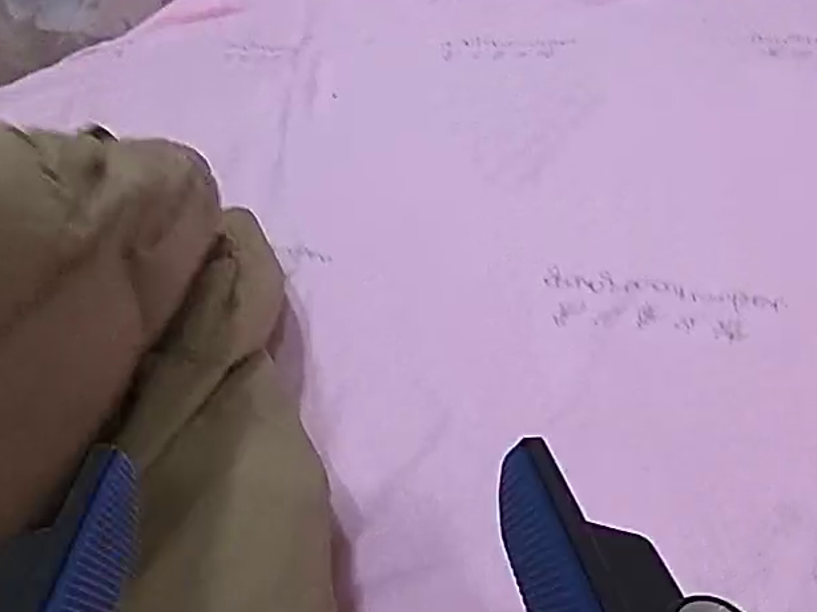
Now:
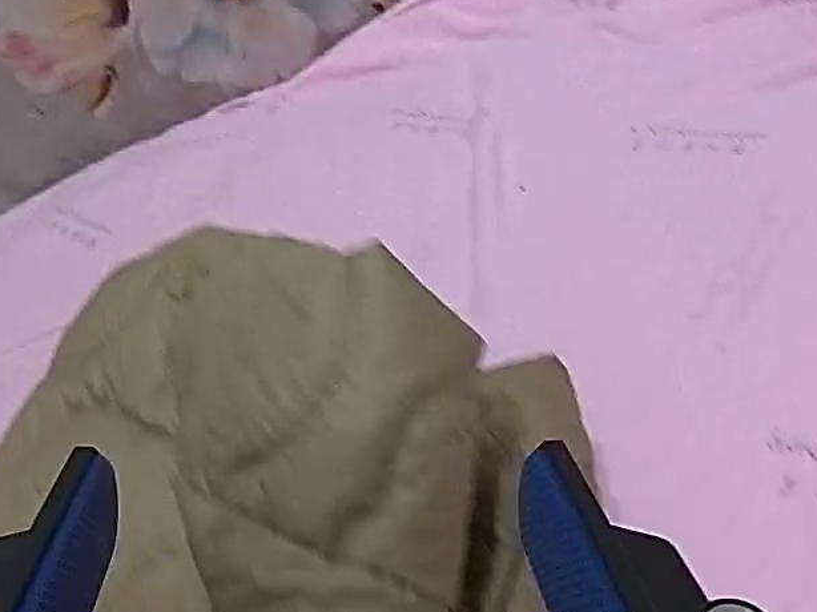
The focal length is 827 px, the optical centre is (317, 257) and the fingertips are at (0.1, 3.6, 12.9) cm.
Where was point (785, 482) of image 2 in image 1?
[561, 311]
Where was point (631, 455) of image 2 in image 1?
[399, 297]
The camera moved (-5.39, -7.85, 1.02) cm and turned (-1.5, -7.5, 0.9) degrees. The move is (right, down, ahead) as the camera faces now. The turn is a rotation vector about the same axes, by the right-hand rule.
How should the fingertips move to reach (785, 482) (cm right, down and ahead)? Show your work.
In image 1: (561, 311)
Lens distortion: too large to triangulate
Depth by eye ≈ 28.0 cm
Right of the camera ≈ 18.5 cm
Down from the camera ≈ 8.9 cm
Offset = (right, down, depth) − fingertips = (18.5, 8.9, 28.0) − (0.1, 3.6, 12.9) = (18.4, 5.3, 15.1) cm
Is that point where the fingertips would close? no
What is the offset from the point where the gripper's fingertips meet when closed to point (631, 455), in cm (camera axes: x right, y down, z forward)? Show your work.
In image 1: (399, 297)
Lens distortion: too large to triangulate
Depth by eye ≈ 32.9 cm
Right of the camera ≈ 13.5 cm
Down from the camera ≈ 8.5 cm
Offset = (right, down, depth) − fingertips = (13.5, 8.5, 32.9) − (0.1, 3.6, 12.9) = (13.4, 4.9, 20.0) cm
Is that point where the fingertips would close? no
